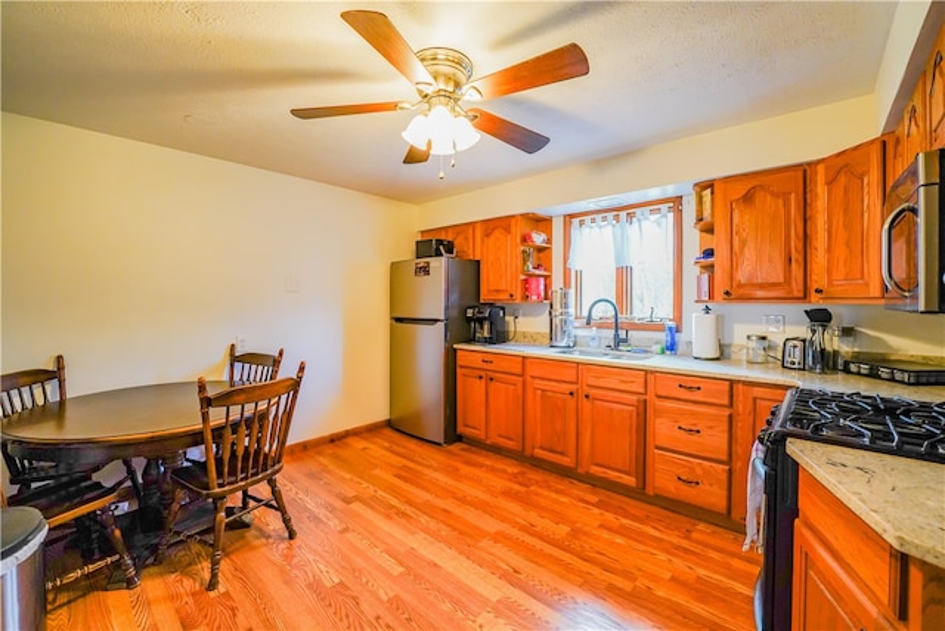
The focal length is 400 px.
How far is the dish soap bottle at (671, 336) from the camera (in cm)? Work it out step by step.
Endpoints: (670, 321), (670, 354)
True span ~ 23.2 cm
Apparent span = 354 - 321 = 33 px
Distance = focal length * true span / apparent span = 400 * 23.2 / 33 = 281.2 cm
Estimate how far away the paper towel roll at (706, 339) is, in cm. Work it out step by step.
Endpoints: (706, 313), (706, 359)
True span ~ 30.0 cm
Apparent span = 359 - 313 = 46 px
Distance = focal length * true span / apparent span = 400 * 30.0 / 46 = 260.9 cm
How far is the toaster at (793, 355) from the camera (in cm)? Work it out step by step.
Endpoints: (793, 337), (793, 370)
True span ~ 18.8 cm
Apparent span = 370 - 337 = 33 px
Distance = focal length * true span / apparent span = 400 * 18.8 / 33 = 227.9 cm
